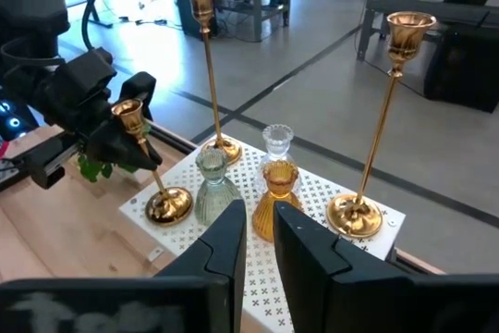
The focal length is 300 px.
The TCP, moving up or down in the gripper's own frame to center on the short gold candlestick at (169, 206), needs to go 140 mm down.
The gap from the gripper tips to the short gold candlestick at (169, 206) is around 315 mm.
